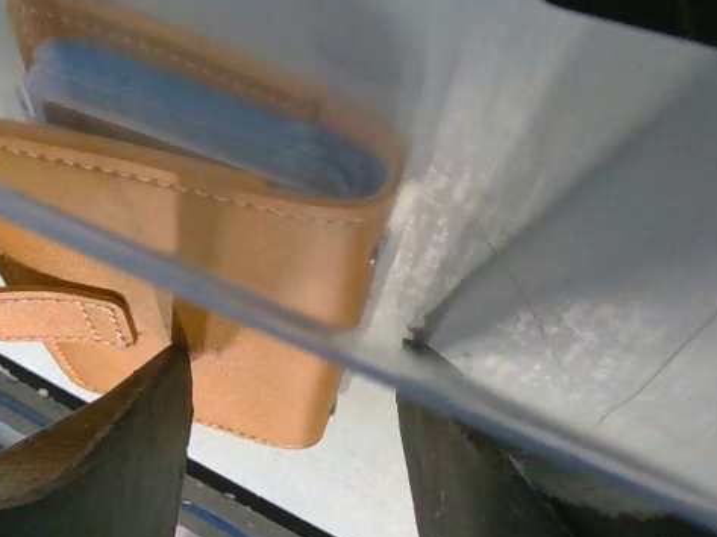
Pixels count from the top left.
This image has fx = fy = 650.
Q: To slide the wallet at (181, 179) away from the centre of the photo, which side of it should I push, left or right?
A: Right.
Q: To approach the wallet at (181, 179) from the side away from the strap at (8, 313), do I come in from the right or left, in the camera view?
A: Right.
